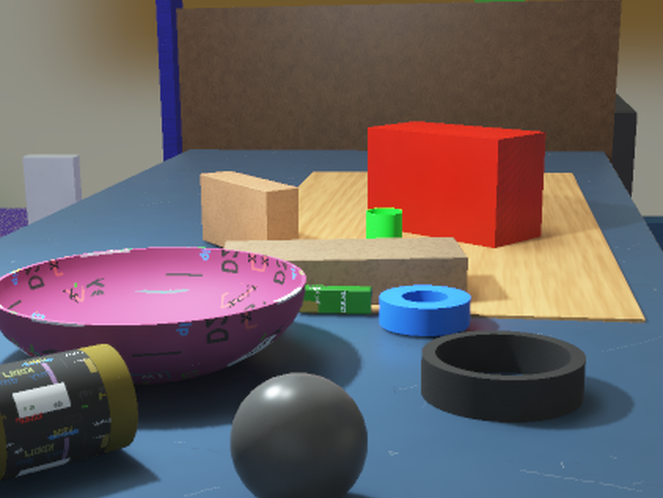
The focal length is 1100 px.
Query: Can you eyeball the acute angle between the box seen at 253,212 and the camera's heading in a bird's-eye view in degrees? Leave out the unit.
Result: 33
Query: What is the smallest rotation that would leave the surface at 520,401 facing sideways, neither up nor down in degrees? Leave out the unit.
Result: 0
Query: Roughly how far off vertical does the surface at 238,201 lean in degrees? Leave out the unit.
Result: 0
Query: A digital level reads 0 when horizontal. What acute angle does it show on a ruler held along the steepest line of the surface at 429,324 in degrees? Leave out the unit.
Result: 90
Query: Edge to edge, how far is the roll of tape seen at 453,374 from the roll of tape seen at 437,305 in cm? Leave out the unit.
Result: 6
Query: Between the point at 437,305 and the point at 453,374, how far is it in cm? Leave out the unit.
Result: 15
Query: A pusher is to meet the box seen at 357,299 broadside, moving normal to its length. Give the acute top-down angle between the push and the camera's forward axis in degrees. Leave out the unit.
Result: 7
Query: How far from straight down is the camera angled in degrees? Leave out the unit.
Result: 78
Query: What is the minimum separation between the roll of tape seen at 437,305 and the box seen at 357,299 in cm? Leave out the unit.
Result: 1
